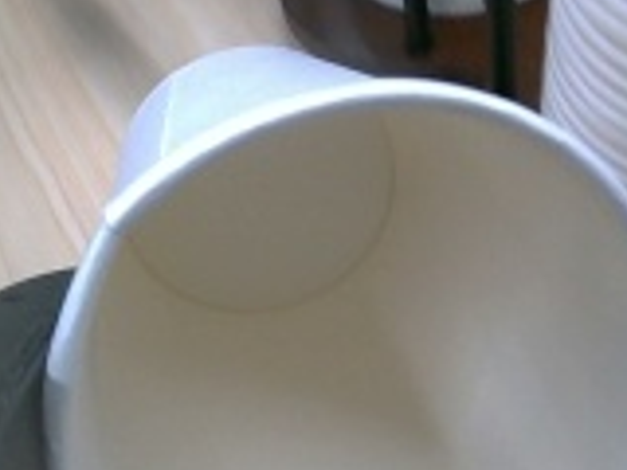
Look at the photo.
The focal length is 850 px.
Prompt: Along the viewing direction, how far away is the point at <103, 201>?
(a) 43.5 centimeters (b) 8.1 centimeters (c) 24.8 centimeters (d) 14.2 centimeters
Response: (c)

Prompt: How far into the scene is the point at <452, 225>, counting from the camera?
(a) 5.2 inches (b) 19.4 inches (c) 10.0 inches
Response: (a)

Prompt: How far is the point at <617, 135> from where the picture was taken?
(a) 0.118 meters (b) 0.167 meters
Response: (b)

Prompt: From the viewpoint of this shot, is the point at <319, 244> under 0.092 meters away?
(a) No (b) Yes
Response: (a)

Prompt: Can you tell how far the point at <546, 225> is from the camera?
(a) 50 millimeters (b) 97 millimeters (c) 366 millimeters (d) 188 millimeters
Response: (b)

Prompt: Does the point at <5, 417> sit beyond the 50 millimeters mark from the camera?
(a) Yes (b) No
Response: (a)

